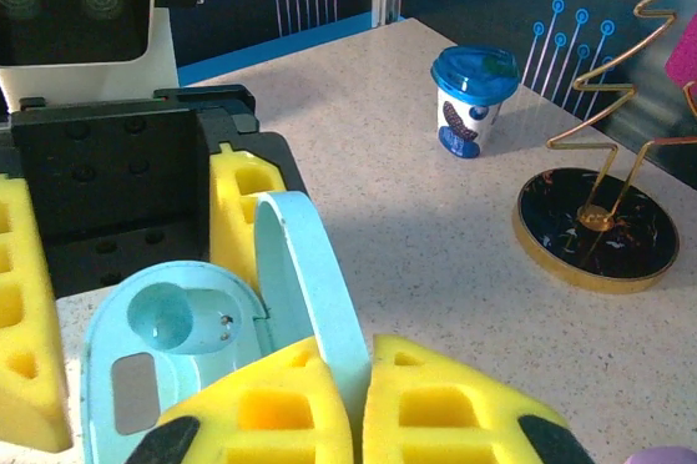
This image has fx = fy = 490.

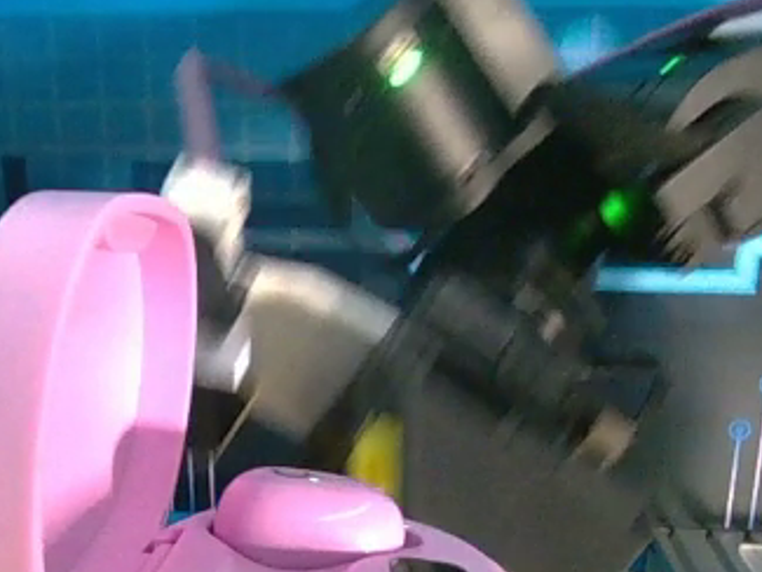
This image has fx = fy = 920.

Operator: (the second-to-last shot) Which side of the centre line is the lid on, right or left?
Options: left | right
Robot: right
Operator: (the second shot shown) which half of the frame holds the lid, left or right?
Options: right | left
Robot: left
